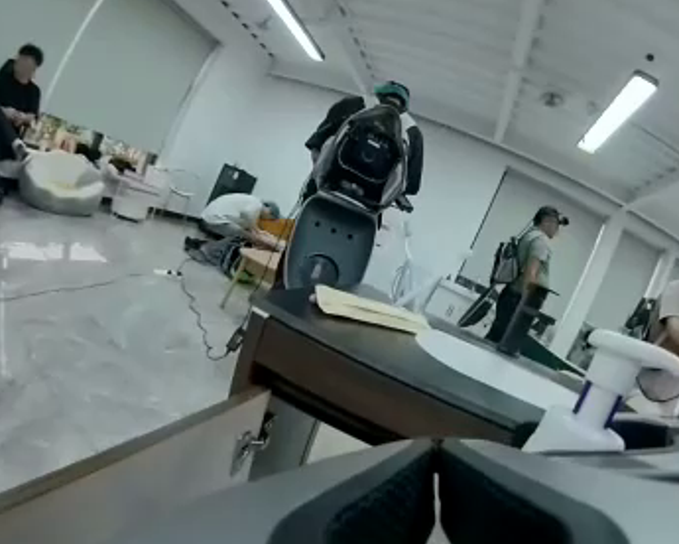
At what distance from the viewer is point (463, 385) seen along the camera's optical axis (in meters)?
0.300

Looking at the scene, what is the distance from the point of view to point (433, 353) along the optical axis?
39.6 cm

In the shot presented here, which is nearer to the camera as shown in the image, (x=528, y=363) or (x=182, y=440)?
(x=182, y=440)

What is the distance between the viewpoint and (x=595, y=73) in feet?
5.154

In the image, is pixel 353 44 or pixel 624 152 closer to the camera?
pixel 624 152

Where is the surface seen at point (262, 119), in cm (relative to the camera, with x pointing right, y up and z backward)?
(-127.9, 237.5, -458.7)

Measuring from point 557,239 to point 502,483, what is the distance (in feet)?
13.897

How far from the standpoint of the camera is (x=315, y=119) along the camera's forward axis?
4.270 metres

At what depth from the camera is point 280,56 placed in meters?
4.312

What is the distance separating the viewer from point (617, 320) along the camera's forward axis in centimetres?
281.2

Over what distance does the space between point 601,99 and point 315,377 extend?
10.236 feet

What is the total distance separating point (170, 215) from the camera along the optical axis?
4.180 metres

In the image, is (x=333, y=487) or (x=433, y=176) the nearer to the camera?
(x=333, y=487)

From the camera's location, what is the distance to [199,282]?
2.532 metres

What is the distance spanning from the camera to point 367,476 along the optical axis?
75 mm

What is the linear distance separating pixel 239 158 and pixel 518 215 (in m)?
4.241

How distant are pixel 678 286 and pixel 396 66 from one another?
3.574 m

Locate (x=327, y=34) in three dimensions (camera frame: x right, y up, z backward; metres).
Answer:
(-0.290, 2.781, -3.116)

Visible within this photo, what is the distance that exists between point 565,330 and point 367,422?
4.053 metres

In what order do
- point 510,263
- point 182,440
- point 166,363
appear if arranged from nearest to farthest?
point 182,440
point 166,363
point 510,263

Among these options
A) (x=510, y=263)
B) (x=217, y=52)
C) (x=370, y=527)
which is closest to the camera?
(x=370, y=527)

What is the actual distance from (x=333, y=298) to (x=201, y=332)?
171.4cm

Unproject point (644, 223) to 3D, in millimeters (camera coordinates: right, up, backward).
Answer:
(4011, 777, -2650)
